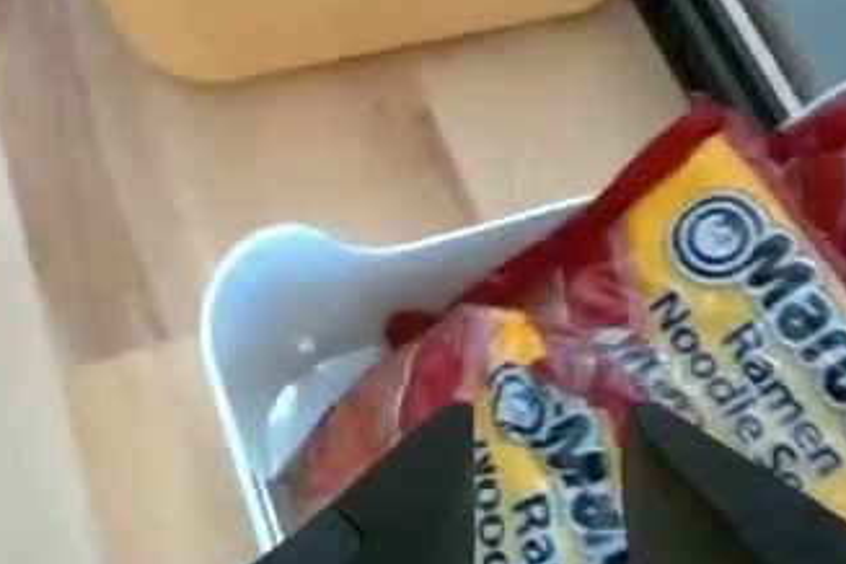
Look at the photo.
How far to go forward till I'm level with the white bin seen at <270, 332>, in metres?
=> 0.085
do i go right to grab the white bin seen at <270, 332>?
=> no
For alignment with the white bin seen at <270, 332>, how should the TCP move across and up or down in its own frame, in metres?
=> left by 0.058, down by 0.021
